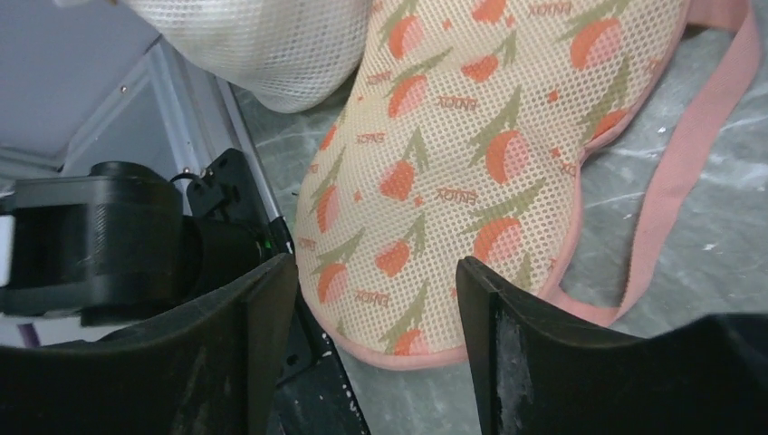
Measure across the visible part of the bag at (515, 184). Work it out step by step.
Real size ~ 22.7 cm
Edges: (302, 184), (693, 184)
Size in the image = 693 - 302 = 391 px
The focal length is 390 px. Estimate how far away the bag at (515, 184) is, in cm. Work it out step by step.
Distance from the camera = focal length * real size / size in the image = 390 * 22.7 / 391 = 22.6 cm
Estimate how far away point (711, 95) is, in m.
0.200
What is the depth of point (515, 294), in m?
0.099
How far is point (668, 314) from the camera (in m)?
0.198
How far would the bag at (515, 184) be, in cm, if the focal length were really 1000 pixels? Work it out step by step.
Distance from the camera = focal length * real size / size in the image = 1000 * 22.7 / 391 = 58.1 cm
